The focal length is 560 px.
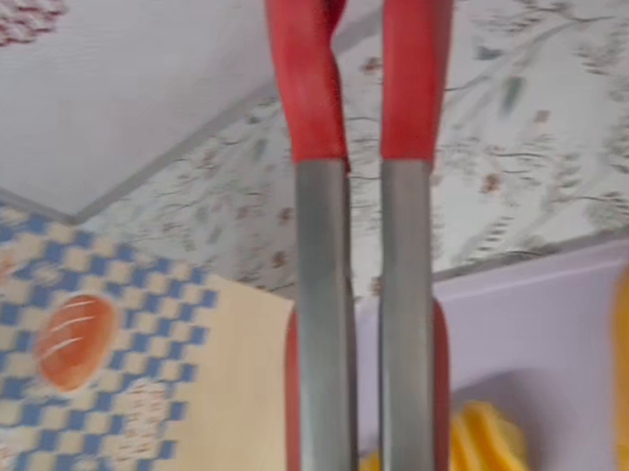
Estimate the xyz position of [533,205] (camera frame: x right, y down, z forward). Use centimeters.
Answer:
(14.1, -1.7, 34.7)

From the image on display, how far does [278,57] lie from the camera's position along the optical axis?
0.276 feet

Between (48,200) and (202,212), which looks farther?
(48,200)

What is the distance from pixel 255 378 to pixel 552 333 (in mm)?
205

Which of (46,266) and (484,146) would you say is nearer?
(46,266)

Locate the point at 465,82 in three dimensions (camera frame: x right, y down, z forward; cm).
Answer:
(11.6, -10.6, 42.2)

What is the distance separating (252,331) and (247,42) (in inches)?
13.22

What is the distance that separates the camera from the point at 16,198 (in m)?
0.92

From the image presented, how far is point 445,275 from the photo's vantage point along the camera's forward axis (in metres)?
0.38

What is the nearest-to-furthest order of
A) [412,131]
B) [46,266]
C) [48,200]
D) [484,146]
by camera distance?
1. [412,131]
2. [46,266]
3. [484,146]
4. [48,200]

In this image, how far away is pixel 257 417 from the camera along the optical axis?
0.40m

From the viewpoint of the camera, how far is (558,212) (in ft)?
1.09

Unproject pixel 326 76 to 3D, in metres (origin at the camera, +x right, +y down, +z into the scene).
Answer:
(0.002, -0.021, 0.083)

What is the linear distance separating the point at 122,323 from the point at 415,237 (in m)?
0.30

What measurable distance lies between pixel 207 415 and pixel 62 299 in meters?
0.12

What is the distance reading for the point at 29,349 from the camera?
0.31 m

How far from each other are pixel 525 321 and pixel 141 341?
23.2cm

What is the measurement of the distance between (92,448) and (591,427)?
0.923ft

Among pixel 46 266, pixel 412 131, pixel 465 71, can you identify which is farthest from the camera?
pixel 465 71

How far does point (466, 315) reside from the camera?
35.1cm

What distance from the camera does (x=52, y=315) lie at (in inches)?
12.59

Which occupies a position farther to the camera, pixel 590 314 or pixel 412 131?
pixel 590 314

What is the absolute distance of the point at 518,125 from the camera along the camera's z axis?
1.229 ft
